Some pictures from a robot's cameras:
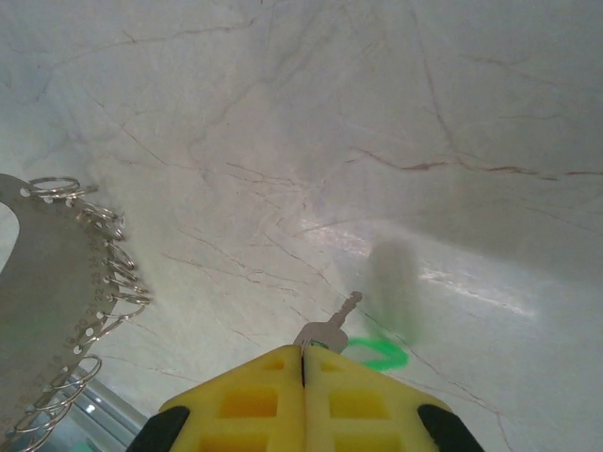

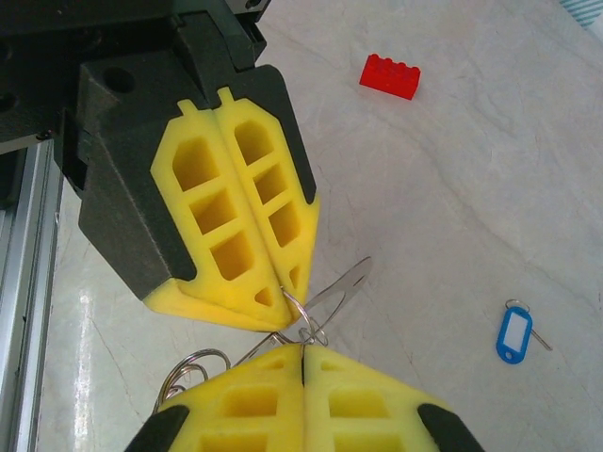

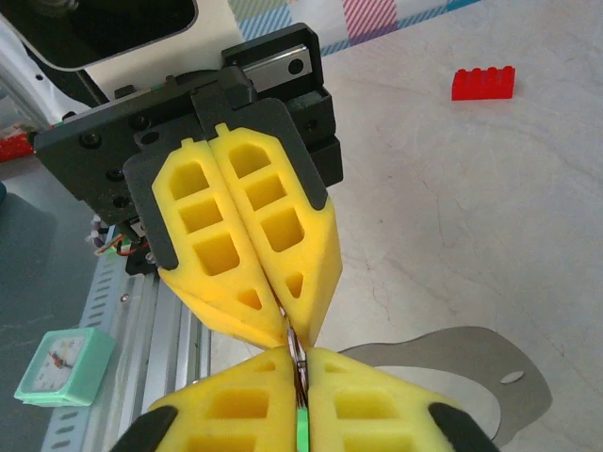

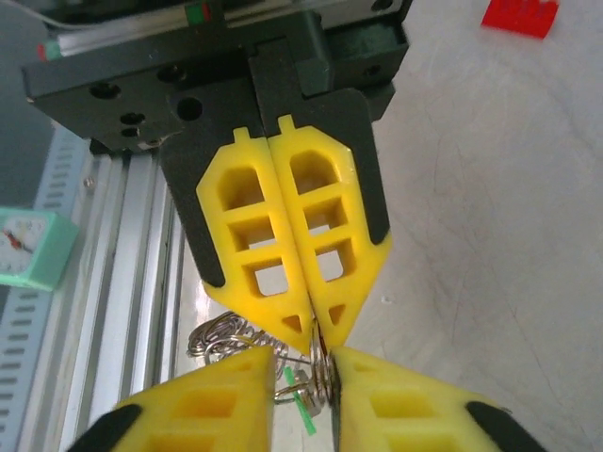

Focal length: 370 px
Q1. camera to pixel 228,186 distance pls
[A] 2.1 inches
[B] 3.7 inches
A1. [B]

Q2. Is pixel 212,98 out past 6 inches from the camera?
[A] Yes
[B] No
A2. [B]

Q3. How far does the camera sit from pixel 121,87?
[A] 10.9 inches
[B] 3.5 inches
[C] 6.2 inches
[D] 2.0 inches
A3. [B]

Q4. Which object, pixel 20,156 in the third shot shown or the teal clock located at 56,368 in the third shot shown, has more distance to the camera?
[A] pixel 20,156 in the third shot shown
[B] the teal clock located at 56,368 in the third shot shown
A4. [A]

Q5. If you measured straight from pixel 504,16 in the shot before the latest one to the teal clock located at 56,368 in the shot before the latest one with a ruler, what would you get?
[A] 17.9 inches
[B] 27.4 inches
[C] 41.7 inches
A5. [B]

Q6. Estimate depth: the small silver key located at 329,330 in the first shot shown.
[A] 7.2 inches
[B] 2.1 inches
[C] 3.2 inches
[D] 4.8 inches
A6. [D]

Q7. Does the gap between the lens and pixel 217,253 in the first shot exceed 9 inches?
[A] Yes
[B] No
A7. [B]

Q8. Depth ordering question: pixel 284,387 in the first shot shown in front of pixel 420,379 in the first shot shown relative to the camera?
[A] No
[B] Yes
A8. [B]

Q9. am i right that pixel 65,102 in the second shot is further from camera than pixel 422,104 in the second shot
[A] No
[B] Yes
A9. [A]

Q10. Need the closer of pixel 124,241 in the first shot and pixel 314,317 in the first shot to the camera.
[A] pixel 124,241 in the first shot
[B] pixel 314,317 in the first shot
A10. [B]

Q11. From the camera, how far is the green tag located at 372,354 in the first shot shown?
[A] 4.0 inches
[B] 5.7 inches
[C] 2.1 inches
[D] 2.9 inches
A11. [B]

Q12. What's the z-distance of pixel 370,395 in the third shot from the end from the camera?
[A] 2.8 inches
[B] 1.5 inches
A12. [A]

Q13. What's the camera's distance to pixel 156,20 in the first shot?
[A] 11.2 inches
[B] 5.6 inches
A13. [B]

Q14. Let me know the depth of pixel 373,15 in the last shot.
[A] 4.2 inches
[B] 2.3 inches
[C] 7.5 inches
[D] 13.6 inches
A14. [A]

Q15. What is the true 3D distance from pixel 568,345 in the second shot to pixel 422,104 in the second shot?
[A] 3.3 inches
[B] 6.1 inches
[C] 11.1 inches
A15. [C]

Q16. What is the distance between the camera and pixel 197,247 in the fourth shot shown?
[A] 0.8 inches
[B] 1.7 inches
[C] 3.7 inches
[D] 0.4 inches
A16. [C]

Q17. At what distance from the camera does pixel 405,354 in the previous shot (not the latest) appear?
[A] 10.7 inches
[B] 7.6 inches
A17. [A]

